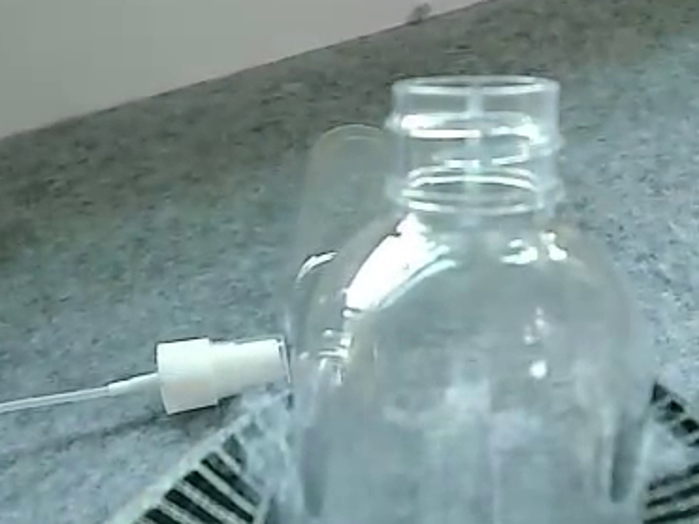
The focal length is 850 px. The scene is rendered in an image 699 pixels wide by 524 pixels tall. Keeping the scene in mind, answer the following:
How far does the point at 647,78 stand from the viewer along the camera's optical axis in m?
0.403

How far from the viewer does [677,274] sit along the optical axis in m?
0.298

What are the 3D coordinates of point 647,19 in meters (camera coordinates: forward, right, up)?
(0.447, 0.156, 0.127)

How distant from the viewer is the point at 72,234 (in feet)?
1.188

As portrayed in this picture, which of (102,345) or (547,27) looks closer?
(102,345)

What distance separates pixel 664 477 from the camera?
0.104m

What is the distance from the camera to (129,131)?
423mm

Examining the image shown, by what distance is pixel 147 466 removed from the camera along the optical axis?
261mm

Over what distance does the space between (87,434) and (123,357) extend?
3.4cm

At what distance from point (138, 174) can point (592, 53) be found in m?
0.230

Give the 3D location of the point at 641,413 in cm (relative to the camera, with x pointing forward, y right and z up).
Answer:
(11.1, 3.8, -2.0)

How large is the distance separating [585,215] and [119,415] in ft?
0.614

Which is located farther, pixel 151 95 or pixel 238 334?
pixel 151 95

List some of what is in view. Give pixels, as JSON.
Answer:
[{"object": "open bottle", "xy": [468, 428]}]

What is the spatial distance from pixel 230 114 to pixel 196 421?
0.645 ft

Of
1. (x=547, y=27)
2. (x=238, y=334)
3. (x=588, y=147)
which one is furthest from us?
(x=547, y=27)

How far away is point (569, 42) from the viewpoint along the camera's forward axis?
17.24 inches

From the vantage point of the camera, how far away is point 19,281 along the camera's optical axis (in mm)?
341
